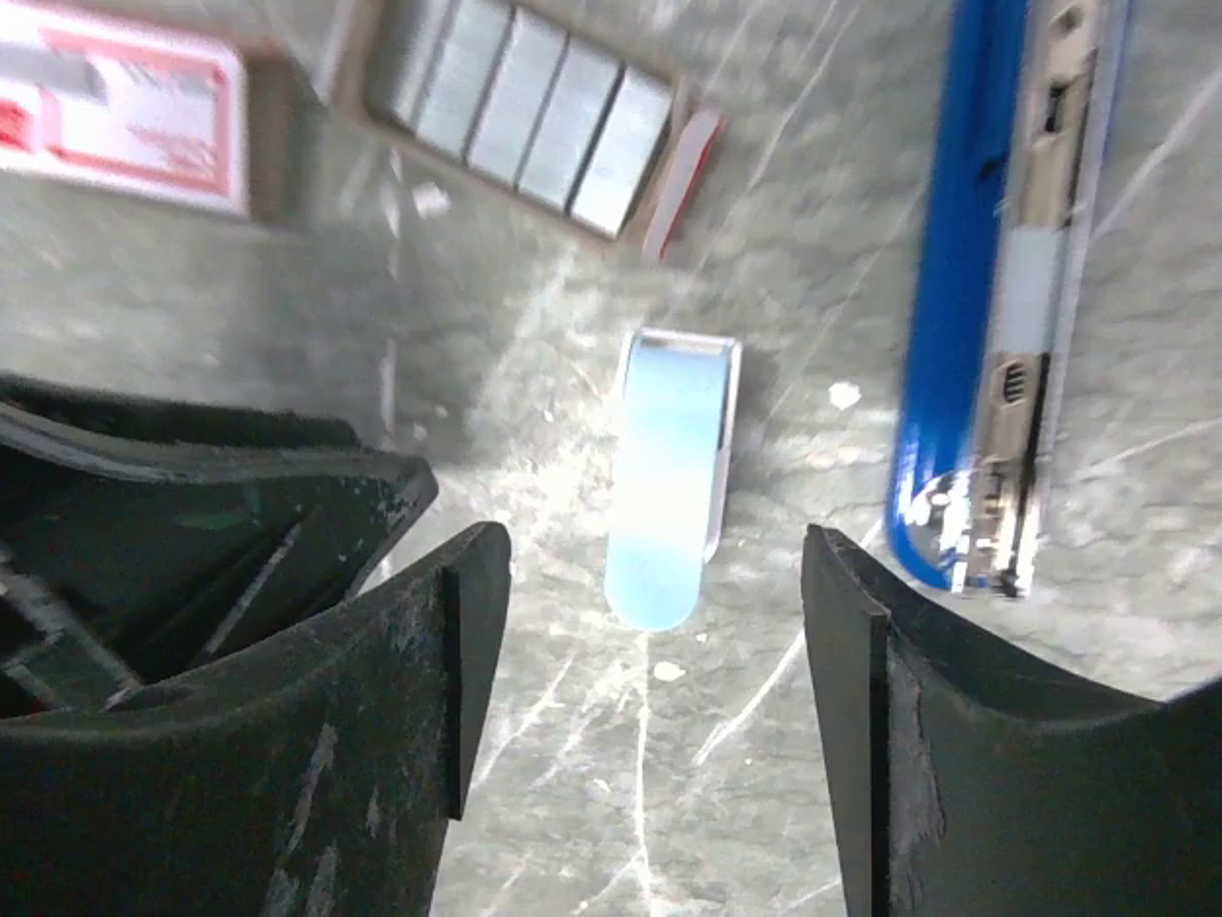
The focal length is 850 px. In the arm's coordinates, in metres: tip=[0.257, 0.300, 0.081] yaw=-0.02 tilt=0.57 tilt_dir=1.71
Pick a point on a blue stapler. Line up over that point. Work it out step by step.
Blue stapler: pixel (1036, 40)
Going straight down, the gripper lands at: (680, 473)
Gap right in the image ~ 0.068 m
Gap up in the image ~ 0.086 m
Image right, in the arm's axes = (cos(yaw), sin(yaw)) = (cos(-0.02), sin(-0.02)) = (1.000, -0.020)
Image up, in the arm's axes = (-sin(yaw), cos(yaw)) = (0.020, 1.000)
Move = gap right * image right + gap up * image up = 0.068 * (1.000, -0.020) + 0.086 * (0.020, 1.000) = (0.070, 0.085) m
Target = tip + move = (0.257, 0.300) + (0.070, 0.085) = (0.327, 0.385) m
Distance to move = sqrt(0.070**2 + 0.085**2) = 0.110 m
Lined up before moving (within 0.02 m)? 0.110 >= 0.02, so no
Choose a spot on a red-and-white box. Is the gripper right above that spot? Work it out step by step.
Red-and-white box: pixel (126, 104)
Going straight down, the gripper lands at: (680, 473)
Gap right in the image ~ -0.128 m
Gap up in the image ~ 0.078 m
Image right, in the arm's axes = (cos(yaw), sin(yaw)) = (cos(-0.02), sin(-0.02)) = (1.000, -0.020)
Image up, in the arm's axes = (-sin(yaw), cos(yaw)) = (0.020, 1.000)
Move = gap right * image right + gap up * image up = -0.128 * (1.000, -0.020) + 0.078 * (0.020, 1.000) = (-0.126, 0.081) m
Target = tip + move = (0.257, 0.300) + (-0.126, 0.081) = (0.131, 0.381) m
Distance to move = sqrt((-0.126)**2 + 0.081**2) = 0.150 m
Lined up (within 0.02 m)? 0.150 >= 0.02, so no
